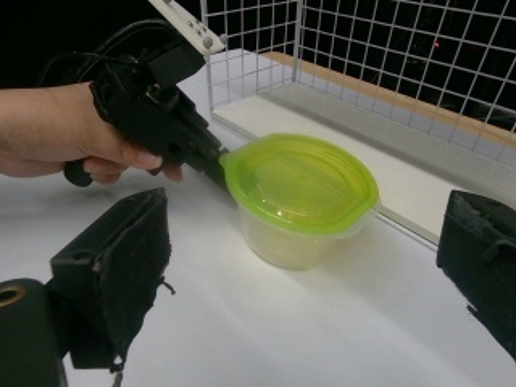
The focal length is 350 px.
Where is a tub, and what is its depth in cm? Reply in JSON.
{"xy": [299, 197], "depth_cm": 24.5}
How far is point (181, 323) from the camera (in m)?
0.226
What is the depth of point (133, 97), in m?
0.238
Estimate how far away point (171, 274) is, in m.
0.256
